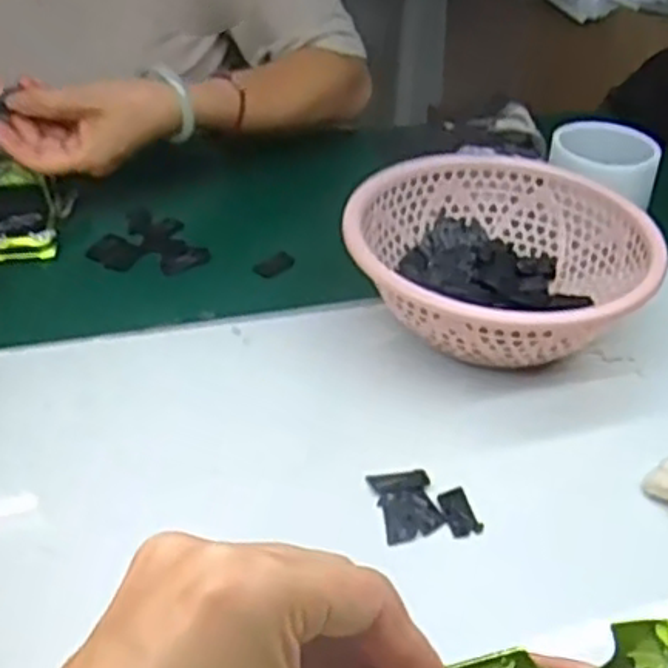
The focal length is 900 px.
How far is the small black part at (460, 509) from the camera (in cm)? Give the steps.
Opposite edges: (446, 491), (470, 535)
True size ≈ 2.8 cm
Size in pixels = √((470 − 446)² + (535 − 491)²) = 50 px
Depth = focal length × true size / size in pixels = 900 × 2.8 / 50 = 50.4 cm
